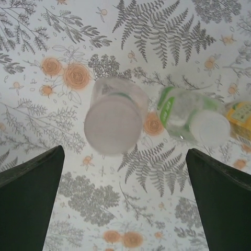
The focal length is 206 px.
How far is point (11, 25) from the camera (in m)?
0.307
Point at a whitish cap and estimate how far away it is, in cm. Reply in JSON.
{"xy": [113, 124], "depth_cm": 13.4}
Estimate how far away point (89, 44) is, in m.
0.315
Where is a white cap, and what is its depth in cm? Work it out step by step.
Position in the image: (211, 128)
Opposite edges: (210, 109), (210, 146)
Size in pixels = 146 - 109 = 37 px
Real size ≈ 3.4 cm
Depth = focal length * real size / size in pixels = 206 * 3.4 / 37 = 18.9 cm
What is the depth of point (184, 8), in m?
0.305
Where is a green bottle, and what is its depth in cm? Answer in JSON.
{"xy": [178, 111], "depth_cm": 22.9}
